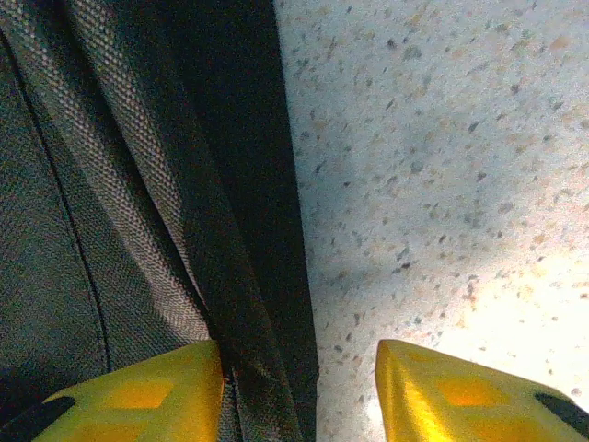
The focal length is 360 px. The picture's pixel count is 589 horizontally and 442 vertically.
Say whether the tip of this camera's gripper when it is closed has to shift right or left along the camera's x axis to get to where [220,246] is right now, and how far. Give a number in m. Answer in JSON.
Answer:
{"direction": "left", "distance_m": 0.021}

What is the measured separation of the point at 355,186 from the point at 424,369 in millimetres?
69

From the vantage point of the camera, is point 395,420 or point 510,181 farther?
point 510,181

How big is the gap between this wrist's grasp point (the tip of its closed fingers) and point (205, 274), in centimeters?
3.3

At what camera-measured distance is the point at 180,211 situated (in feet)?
0.297

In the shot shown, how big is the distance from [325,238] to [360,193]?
0.021m

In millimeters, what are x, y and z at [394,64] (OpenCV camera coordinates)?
(31, -51, 114)

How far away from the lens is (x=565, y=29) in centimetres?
9.7

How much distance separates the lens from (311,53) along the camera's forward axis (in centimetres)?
12.3

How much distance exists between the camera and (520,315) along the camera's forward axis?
0.377 feet

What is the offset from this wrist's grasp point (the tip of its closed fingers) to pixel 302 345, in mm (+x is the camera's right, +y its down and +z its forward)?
(1, 12, 45)

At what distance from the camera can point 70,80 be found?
85 millimetres

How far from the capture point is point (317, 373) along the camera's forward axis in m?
0.144

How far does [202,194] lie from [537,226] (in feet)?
0.325

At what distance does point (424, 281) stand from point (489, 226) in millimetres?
27

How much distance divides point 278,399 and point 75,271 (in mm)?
96

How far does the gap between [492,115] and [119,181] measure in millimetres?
108

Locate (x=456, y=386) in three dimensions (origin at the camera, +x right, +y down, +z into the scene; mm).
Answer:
(32, 32, 71)

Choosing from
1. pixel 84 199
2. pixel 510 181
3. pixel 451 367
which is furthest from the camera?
pixel 84 199

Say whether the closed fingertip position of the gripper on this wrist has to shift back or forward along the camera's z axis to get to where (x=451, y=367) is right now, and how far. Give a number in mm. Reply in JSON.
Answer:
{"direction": "back", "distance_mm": 20}

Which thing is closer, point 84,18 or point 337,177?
point 84,18

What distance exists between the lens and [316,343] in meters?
0.142

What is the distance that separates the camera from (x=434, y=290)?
12.3 centimetres

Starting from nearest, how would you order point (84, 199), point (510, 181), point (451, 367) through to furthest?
1. point (451, 367)
2. point (510, 181)
3. point (84, 199)

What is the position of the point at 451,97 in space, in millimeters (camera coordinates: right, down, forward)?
(48, -39, 110)

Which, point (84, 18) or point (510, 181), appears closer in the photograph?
point (84, 18)

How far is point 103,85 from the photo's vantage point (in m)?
0.084
